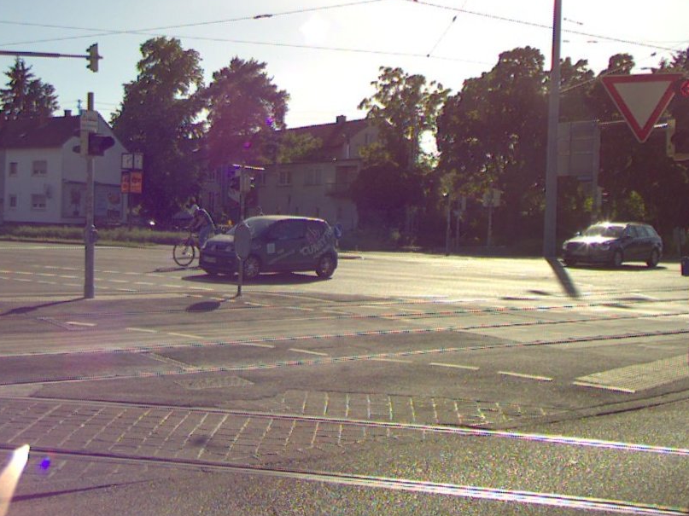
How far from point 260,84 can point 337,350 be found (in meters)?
68.8

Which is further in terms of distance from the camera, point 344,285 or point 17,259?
point 17,259

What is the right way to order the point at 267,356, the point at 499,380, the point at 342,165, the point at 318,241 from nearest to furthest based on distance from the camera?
the point at 499,380, the point at 267,356, the point at 318,241, the point at 342,165

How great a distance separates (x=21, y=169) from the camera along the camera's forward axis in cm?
6745

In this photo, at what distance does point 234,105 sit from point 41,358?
69.9m

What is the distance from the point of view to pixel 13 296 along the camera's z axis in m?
13.4

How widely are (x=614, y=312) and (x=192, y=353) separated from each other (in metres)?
8.75

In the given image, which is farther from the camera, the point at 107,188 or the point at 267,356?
the point at 107,188

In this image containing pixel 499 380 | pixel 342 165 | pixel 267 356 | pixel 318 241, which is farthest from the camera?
pixel 342 165

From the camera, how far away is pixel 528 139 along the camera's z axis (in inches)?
2316

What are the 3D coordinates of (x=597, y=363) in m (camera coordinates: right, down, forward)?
(2.61, 1.06, 9.55)

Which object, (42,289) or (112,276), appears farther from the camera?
(112,276)

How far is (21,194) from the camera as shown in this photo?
222 ft

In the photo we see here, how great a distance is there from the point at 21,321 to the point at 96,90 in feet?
15.4

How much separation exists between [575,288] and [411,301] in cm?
583

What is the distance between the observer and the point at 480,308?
15092 millimetres

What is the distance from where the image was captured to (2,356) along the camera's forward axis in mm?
8120

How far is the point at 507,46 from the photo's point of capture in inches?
2415

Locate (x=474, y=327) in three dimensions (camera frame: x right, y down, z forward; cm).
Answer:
(175, 92, 1225)

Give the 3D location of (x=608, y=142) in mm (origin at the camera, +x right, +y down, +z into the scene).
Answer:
(16078, -6989, 55554)

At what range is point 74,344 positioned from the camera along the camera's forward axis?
9.19m

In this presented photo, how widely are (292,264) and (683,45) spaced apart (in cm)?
7298

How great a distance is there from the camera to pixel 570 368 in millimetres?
9098
